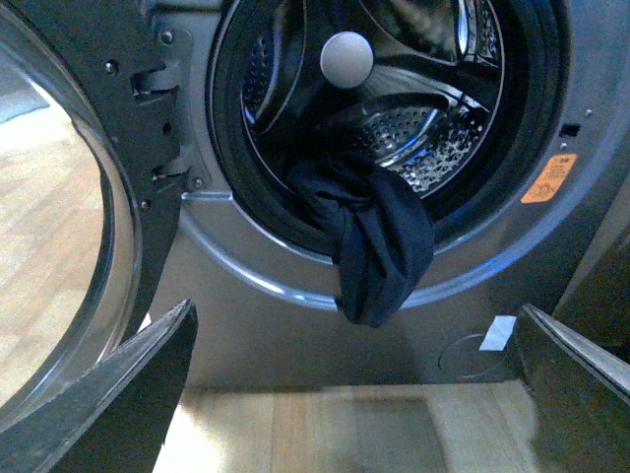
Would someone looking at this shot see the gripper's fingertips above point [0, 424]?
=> yes
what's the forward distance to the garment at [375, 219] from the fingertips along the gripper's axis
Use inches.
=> 15.2 in
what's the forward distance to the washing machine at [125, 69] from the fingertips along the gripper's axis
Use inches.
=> 9.7 in
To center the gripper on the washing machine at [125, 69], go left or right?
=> left
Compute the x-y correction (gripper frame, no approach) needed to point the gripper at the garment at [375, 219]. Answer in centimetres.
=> 7.1 cm to the right, 16.6 cm down
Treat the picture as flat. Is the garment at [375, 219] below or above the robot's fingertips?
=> above
